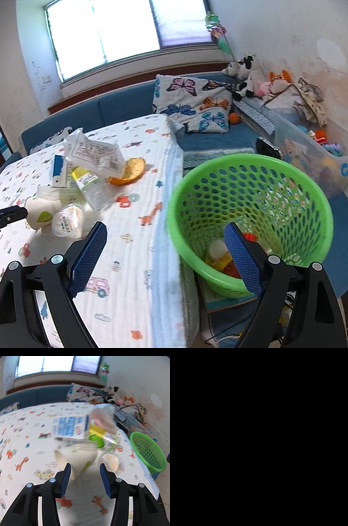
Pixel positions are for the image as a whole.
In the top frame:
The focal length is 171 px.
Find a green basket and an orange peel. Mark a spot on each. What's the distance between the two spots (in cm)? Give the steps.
Green basket: at (247, 199), depth ≈ 36.9 cm
Orange peel: at (131, 170), depth ≈ 34.9 cm
Difference in the image plane ≈ 27.3 cm
Depth difference = 36.9 − 34.9 = 2.0 cm
Distance = √(difference in the image plane² + depth difference²) = √(27.3² + 2.0²) = 27.4 cm
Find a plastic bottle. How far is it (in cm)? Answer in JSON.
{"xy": [90, 188], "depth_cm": 26.1}
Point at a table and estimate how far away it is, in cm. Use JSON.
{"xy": [136, 276], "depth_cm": 18.4}
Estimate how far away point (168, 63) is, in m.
1.648
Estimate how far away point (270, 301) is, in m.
0.044
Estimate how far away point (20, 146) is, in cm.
141.0
